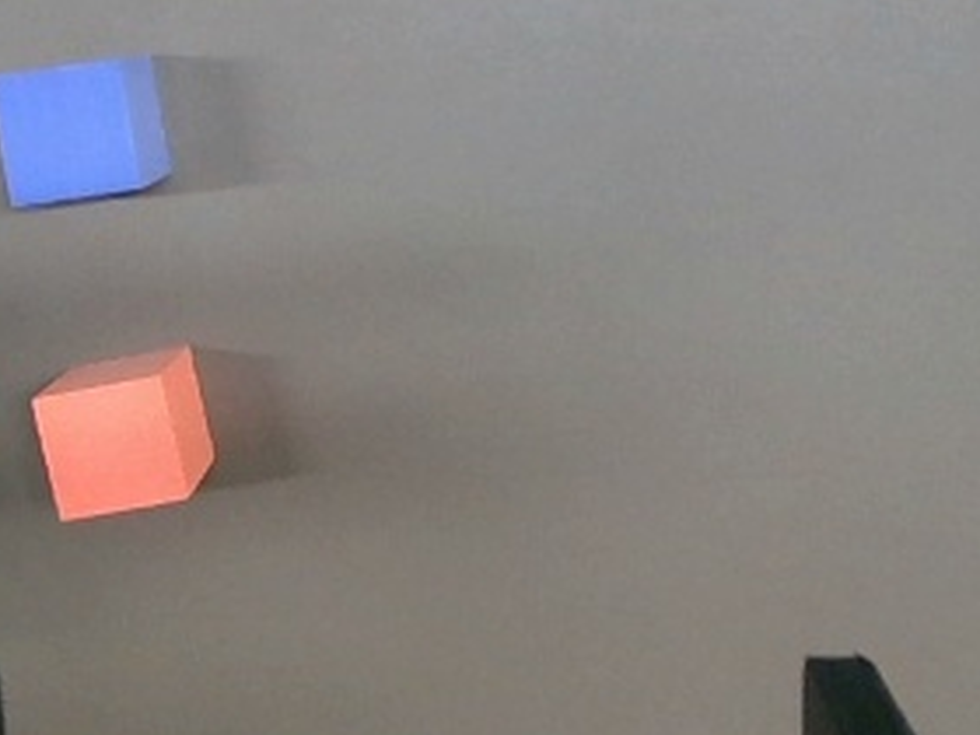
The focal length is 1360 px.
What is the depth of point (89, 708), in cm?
71.4
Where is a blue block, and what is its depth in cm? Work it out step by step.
Position in the image: (78, 124)
Edges: (0, 142), (163, 120)
Apparent span = sqrt((163 - 0)^2 + (142 - 120)^2) = 164 px
Real span ≈ 7.3 cm
Depth = focal length * real span / apparent span = 1360 * 7.3 / 164 = 60.5 cm
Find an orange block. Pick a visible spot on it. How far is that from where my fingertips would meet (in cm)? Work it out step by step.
Where the fingertips would meet: at (406, 684), depth ≈ 16.4 cm
Orange block: at (124, 432), depth ≈ 62.4 cm
Ahead = object depth - fingertip depth = 62.4 - 16.4 = 46.0 cm
Right of the fingertips ≈ -16.0 cm
Down from the fingertips ≈ 5.1 cm
Straight-line distance = sqrt(ahead^2 + right^2 + down^2) = sqrt(46.0^2 + (-16.0)^2 + 5.1^2) = 49.0 cm
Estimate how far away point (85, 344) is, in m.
0.686
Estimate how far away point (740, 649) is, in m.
0.707
